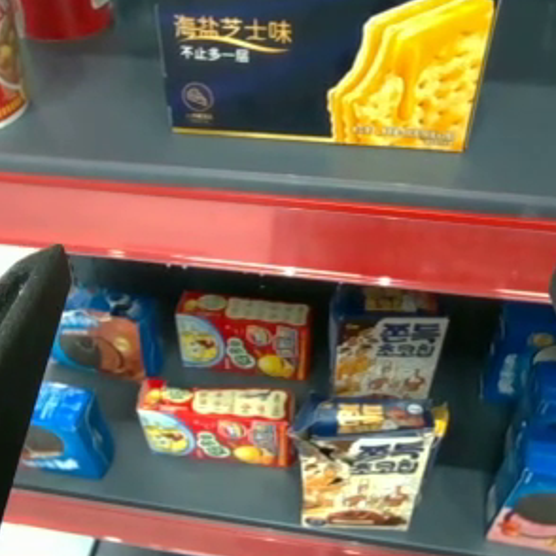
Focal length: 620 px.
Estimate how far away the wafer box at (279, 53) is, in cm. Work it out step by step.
Actual size: about 16.7 cm
Edges: (163, 53), (486, 53)
Apparent size = 486 - 163 = 323 px
Distance from the camera = focal length * actual size / apparent size = 620 * 16.7 / 323 = 32.1 cm
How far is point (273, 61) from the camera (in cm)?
32.0
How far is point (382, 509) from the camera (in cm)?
58.7
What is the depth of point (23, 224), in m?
0.37
